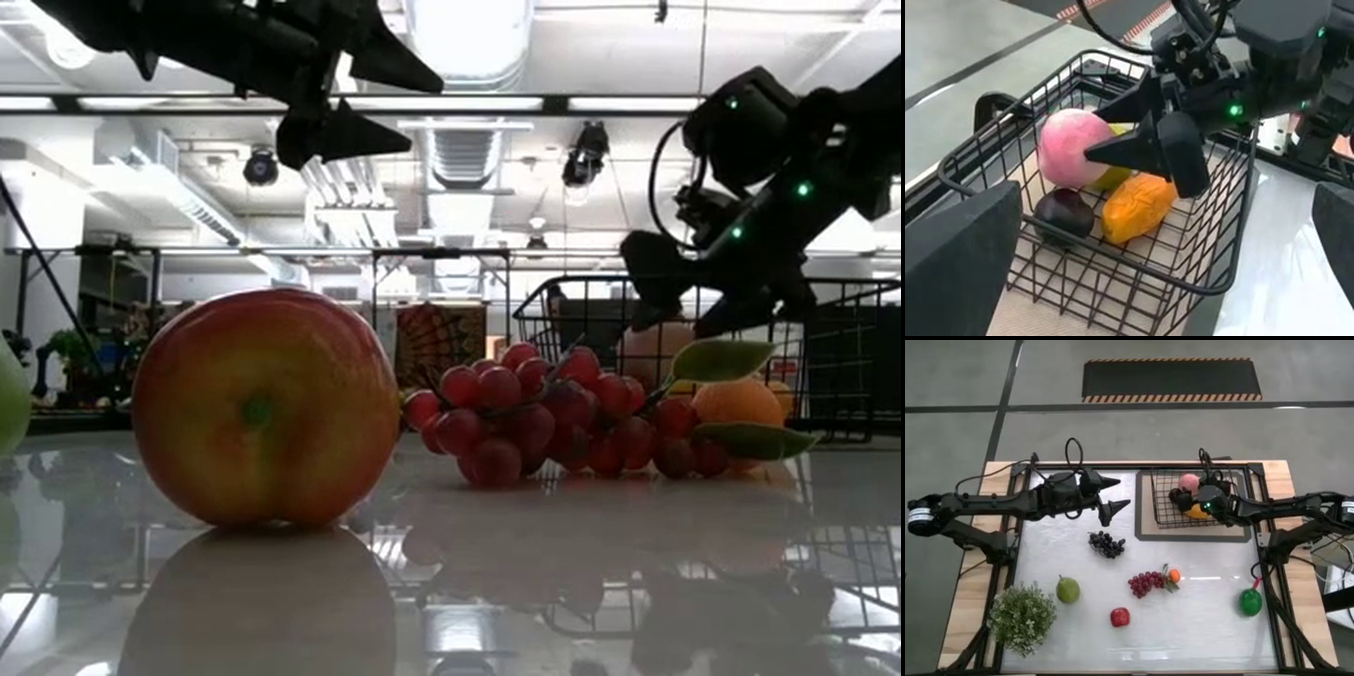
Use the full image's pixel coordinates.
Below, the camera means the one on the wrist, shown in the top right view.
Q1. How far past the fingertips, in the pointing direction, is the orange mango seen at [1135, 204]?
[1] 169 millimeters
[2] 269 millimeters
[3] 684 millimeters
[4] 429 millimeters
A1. [2]

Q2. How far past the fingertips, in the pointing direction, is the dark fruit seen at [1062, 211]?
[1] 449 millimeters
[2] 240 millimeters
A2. [2]

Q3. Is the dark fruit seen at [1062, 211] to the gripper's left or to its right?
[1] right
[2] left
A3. [2]

